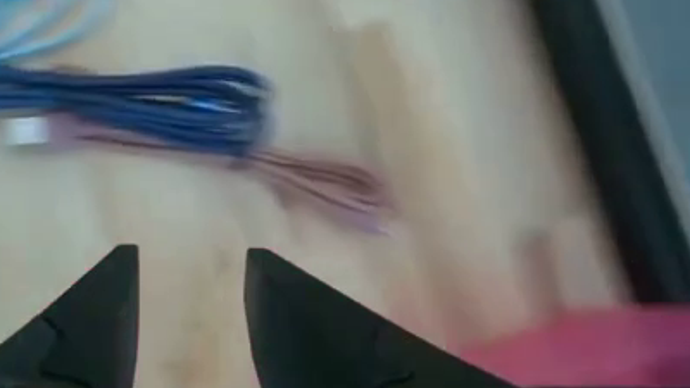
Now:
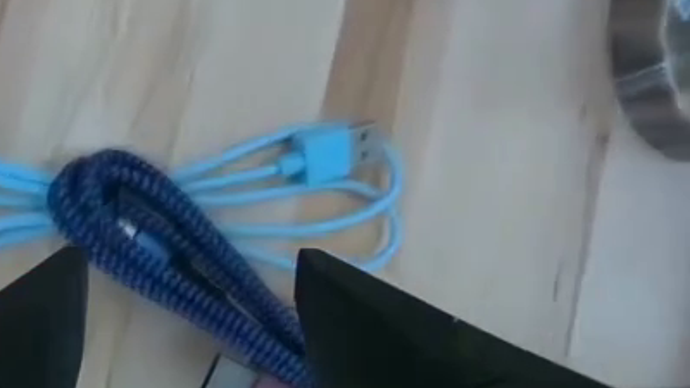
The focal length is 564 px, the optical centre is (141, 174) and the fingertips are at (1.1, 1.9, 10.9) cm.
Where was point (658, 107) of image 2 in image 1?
out of view
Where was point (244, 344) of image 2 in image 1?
[16, 100]
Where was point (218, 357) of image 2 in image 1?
[5, 121]
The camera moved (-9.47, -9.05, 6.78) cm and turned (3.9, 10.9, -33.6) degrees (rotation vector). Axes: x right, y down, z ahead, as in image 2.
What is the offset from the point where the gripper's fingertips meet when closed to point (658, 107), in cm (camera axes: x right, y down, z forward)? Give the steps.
In image 1: out of view, so can't triangulate
Depth ~ 20.9 cm
Right of the camera ~ 19.4 cm
Down from the camera ~ -2.5 cm
Offset = (right, down, depth) - fingertips = (19.4, -2.5, 20.9) - (1.1, 1.9, 10.9) = (18.3, -4.4, 10.0) cm
Between the fingers? no
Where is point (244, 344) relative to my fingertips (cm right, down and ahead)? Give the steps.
In image 1: (16, 100)
Lens distortion: small
With the camera's turn undone = (16, 100) rotated by (-3.9, -10.9, 33.6) degrees = (-39, 43)
Disparity in y = 43 - 344 = -301 px
Pixels from centre = 43 - 174 = -131 px
Depth = (focal length * move down - pixels from centre * move ahead) / disparity = (564 * (-9.05) - (-131) * 6.78) / (-301) = (-5104.2 - (-888.18)) / (-301) = -4216.02 / (-301) = 14.0 cm
Right of the camera = (x - centre x) * depth / focal length = (244 - 141) * 14.0 / 564 = 2.6 cm
Down from the camera = (y - centre y) * depth / focal length = (344 - 174) * 14.0 / 564 = 4.2 cm
Offset = (right, down, depth) - fingertips = (2.6, 4.2, 14.0) - (1.1, 1.9, 10.9) = (1.5, 2.3, 3.1) cm
Between the fingers? no
